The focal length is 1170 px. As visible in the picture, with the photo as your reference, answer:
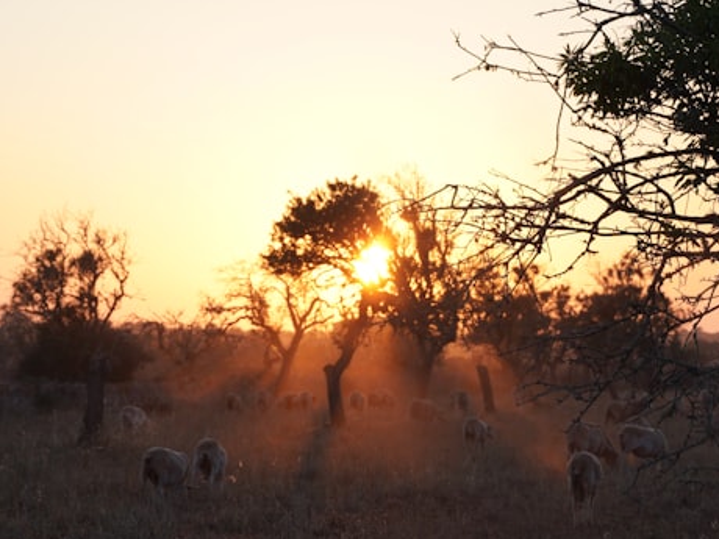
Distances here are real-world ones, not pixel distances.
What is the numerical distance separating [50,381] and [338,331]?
13648mm

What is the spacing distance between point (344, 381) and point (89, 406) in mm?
39449

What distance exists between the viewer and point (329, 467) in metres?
24.2

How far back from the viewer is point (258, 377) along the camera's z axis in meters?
61.8

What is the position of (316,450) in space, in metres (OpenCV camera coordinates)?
(-1.03, 4.33, 28.08)

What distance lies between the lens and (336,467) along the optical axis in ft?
78.9

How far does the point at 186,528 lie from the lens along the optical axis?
17001 mm

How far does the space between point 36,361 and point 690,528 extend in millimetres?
40237

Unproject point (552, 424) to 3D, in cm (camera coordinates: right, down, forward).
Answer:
(711, 569, 4318)

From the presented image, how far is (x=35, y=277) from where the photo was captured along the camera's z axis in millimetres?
52703

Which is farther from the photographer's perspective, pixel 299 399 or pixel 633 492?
pixel 299 399

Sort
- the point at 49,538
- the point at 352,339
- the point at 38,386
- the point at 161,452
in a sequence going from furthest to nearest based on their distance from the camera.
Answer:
the point at 38,386 > the point at 352,339 > the point at 161,452 > the point at 49,538

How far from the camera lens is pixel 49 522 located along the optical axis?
55.6 ft

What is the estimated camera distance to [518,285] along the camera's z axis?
666cm

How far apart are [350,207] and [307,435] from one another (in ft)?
33.9

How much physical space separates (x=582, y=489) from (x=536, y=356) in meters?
12.1

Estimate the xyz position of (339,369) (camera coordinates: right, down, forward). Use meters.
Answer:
(-0.63, 3.22, 37.84)

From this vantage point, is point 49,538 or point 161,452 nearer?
point 49,538

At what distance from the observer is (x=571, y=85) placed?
291 inches

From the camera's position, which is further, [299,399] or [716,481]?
[299,399]

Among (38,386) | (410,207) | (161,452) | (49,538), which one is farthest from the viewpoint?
(38,386)

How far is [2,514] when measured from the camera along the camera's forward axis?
17506 millimetres

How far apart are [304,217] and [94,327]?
11557 mm
